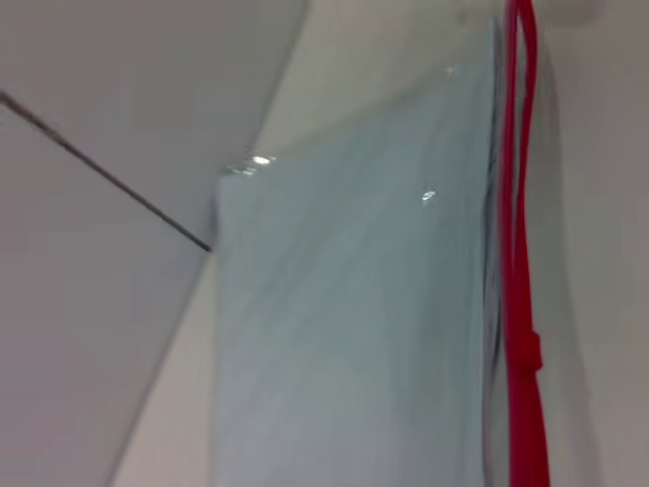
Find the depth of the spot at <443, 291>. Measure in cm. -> around 31.2 centimetres
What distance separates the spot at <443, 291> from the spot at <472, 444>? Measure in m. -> around 0.076 metres
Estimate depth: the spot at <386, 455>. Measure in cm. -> around 28.7 centimetres
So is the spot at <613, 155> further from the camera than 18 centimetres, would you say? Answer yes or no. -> yes
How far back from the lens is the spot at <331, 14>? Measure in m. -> around 0.488 metres
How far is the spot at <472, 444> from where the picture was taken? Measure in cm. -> around 26.8 centimetres
